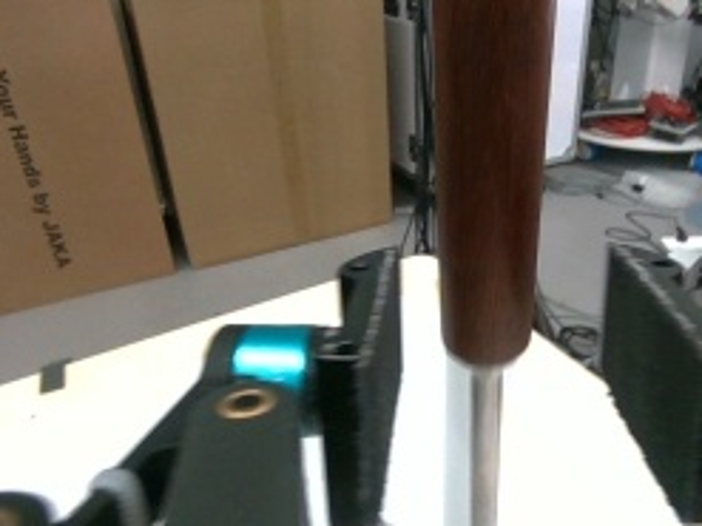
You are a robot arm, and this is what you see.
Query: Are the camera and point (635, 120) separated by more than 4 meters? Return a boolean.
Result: False
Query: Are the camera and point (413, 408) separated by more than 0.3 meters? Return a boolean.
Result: True
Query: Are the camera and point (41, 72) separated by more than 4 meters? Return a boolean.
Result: False
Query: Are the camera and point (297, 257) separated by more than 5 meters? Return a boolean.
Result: False
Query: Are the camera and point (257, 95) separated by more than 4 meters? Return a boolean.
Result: False
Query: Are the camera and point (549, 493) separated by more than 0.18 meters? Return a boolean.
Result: True
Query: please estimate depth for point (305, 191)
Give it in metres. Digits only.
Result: 2.20
